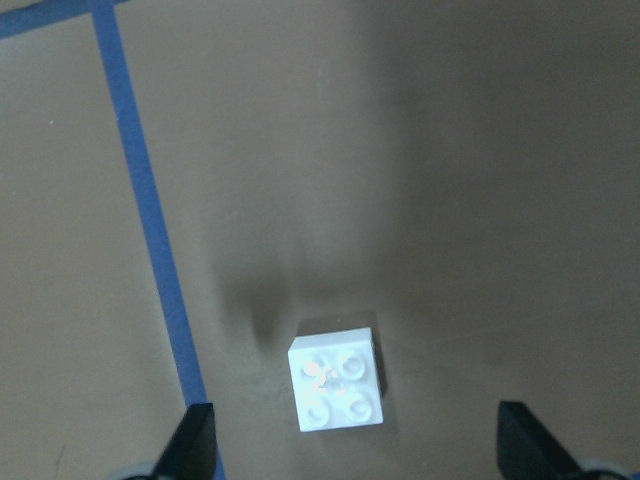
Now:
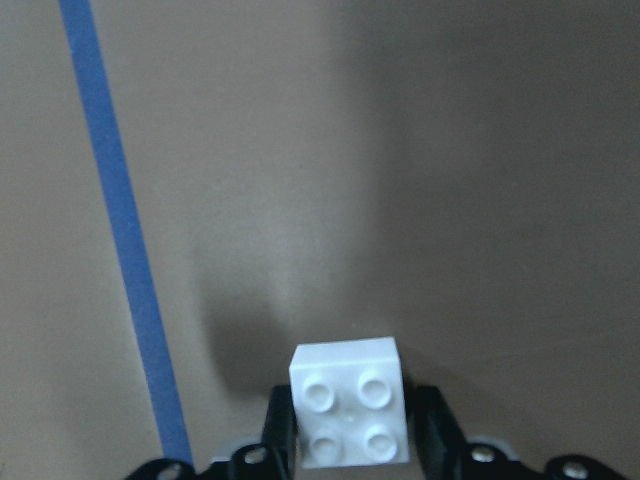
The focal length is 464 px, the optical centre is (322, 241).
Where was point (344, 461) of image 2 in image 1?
[332, 424]
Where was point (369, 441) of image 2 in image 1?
[351, 407]
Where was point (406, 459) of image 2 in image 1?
[380, 420]
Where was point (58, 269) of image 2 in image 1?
[107, 285]
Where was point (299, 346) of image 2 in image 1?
[296, 338]
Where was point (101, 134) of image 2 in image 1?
[140, 180]
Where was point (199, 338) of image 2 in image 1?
[218, 335]
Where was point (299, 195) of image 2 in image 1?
[292, 221]
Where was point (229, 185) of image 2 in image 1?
[239, 215]
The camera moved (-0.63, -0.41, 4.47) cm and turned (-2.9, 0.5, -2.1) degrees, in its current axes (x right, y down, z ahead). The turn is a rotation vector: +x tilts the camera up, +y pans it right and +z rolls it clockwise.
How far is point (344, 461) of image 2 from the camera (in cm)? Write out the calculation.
In image 1: (332, 424)
Lens distortion: small
Corrected for the turn = (332, 424) rotated by (2.9, -0.5, 2.1) degrees = (322, 398)
Disparity in y = 398 - 461 = -63 px
Pixels from centre = 398 - 241 = 157 px
Depth = (focal length × move down - pixels from centre × move ahead) / disparity = (464 × (-0.41) - 157 × 4.47) / (-63) = (-190.24 - 701.79) / (-63) = -892.03 / (-63) = 14.2 cm
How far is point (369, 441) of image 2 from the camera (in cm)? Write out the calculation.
In image 1: (351, 407)
Lens distortion: small
Corrected for the turn = (351, 407) rotated by (2.9, -0.5, 2.1) degrees = (341, 382)
Disparity in y = 382 - 441 = -59 px
Pixels from centre = 382 - 241 = 141 px
Depth = (focal length × move down - pixels from centre × move ahead) / disparity = (464 × (-0.41) - 141 × 4.47) / (-59) = (-190.24 - 630.27) / (-59) = -820.51 / (-59) = 13.9 cm
